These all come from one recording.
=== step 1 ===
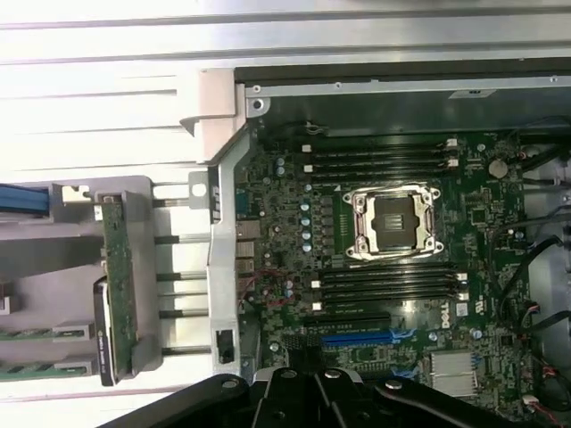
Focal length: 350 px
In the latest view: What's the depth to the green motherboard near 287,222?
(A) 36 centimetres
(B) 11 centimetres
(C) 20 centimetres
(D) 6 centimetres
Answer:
(A)
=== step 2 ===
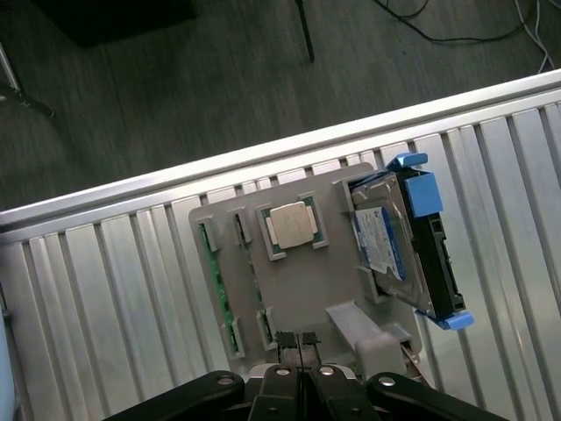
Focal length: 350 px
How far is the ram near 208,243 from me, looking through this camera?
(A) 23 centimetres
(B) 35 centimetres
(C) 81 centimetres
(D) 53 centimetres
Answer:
(B)
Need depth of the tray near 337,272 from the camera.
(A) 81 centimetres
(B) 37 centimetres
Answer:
(B)
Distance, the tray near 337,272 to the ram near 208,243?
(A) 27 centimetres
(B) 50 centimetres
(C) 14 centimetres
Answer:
(C)
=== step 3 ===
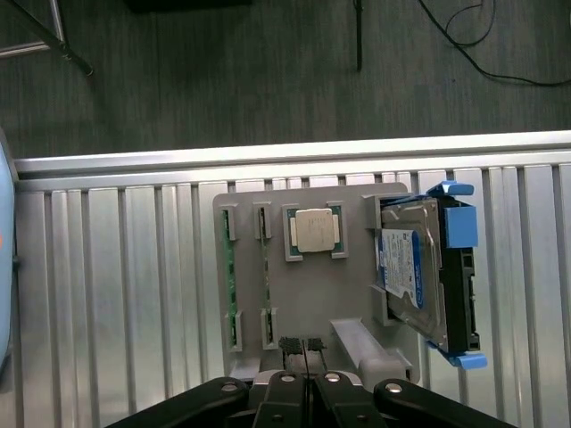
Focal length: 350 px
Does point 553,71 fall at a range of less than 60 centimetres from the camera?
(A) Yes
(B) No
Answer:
(B)
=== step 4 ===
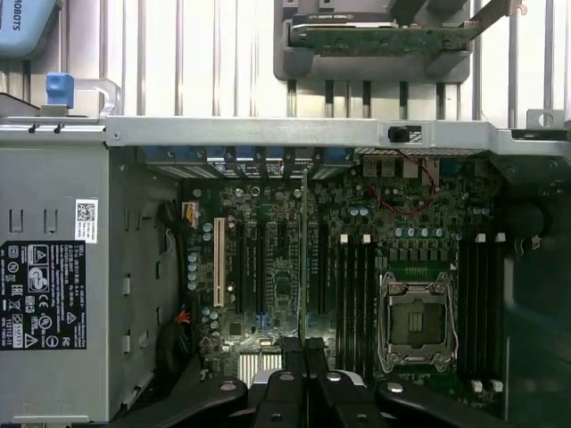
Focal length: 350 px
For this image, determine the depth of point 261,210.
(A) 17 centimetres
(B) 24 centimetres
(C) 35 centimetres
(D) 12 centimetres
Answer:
(C)
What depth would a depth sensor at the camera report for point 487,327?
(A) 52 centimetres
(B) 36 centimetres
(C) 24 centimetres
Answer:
(B)
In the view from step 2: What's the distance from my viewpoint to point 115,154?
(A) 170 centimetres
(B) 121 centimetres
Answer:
(B)
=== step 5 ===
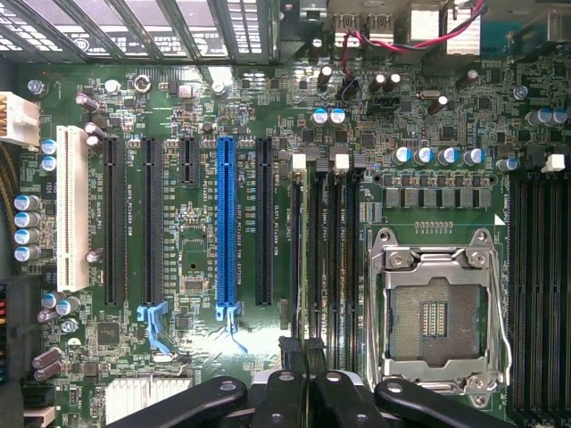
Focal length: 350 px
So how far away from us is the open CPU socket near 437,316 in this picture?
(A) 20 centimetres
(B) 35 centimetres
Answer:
(A)
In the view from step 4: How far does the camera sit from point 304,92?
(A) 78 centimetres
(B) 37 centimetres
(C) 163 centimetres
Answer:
(B)
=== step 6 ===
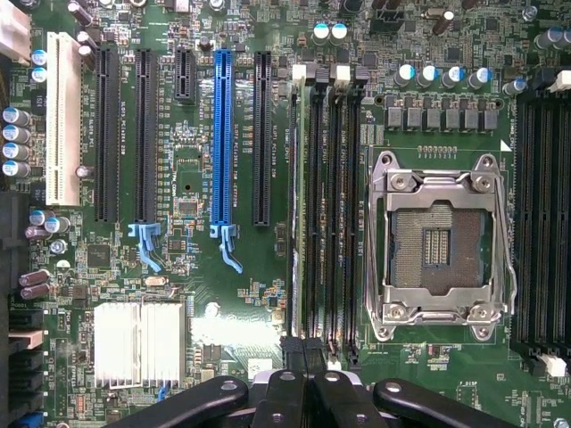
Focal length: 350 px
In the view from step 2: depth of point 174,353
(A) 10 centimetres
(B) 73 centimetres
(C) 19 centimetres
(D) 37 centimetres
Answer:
(D)
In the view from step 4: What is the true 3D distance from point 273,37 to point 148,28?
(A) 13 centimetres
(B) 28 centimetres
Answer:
(A)
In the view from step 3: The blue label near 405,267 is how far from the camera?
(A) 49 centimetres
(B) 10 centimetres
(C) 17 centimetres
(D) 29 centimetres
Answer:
(D)
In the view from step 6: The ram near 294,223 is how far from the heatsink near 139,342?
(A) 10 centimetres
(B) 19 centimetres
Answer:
(A)
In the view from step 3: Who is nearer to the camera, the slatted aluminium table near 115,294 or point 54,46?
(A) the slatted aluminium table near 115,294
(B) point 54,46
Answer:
(A)
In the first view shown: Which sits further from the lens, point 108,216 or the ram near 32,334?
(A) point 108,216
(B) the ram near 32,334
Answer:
(B)
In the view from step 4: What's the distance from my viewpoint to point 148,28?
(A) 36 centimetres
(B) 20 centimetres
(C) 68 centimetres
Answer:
(A)
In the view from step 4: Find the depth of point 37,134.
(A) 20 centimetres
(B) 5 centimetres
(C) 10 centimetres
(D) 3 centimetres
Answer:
(A)
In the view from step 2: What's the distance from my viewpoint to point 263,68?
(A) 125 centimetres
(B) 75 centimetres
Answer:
(A)
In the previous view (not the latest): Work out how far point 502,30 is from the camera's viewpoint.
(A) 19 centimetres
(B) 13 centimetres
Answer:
(A)
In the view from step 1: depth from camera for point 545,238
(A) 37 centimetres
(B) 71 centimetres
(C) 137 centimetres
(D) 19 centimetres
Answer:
(A)
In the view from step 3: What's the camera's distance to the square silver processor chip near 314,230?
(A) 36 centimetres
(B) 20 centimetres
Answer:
(A)
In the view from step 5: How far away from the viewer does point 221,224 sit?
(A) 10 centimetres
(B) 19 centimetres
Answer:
(B)
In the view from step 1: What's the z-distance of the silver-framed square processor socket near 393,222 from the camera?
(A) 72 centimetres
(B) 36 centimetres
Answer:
(B)
